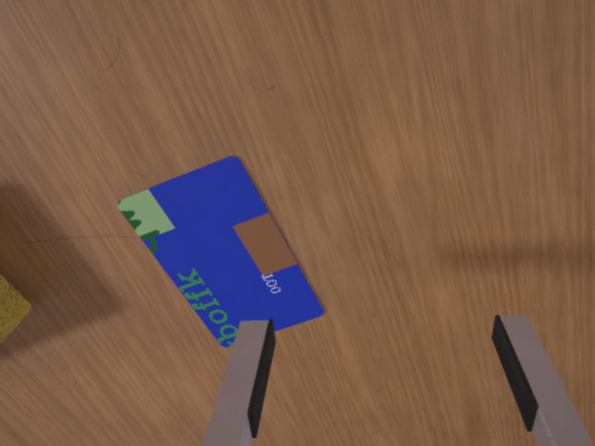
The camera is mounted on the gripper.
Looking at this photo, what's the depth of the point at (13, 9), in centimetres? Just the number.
16.2
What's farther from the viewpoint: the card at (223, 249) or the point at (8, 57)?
card at (223, 249)
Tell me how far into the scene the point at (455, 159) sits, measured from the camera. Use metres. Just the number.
0.172
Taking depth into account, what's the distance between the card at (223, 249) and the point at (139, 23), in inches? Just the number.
3.5
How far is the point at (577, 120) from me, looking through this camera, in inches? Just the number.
6.3
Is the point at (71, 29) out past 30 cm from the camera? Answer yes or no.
No.
